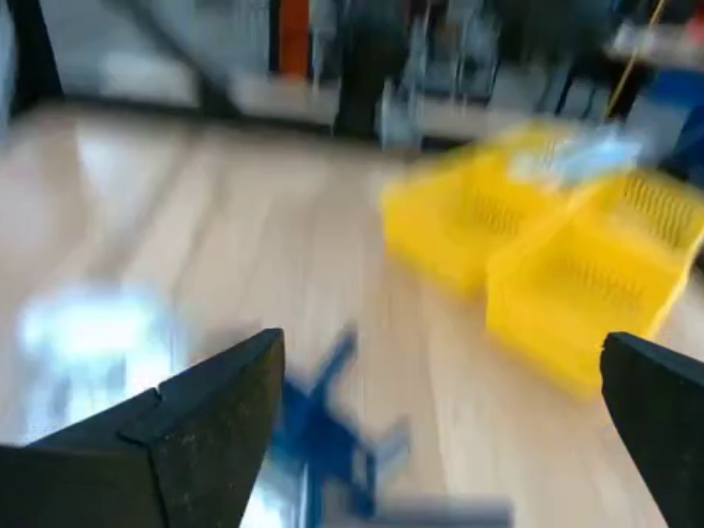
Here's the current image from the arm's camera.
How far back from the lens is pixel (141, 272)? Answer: Around 38.1 centimetres
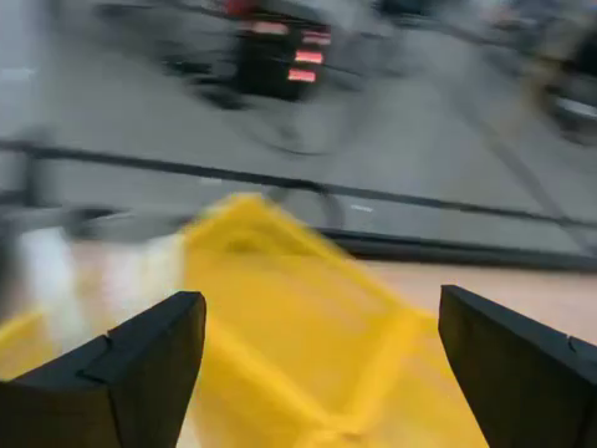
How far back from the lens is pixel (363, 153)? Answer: Around 231.7 centimetres
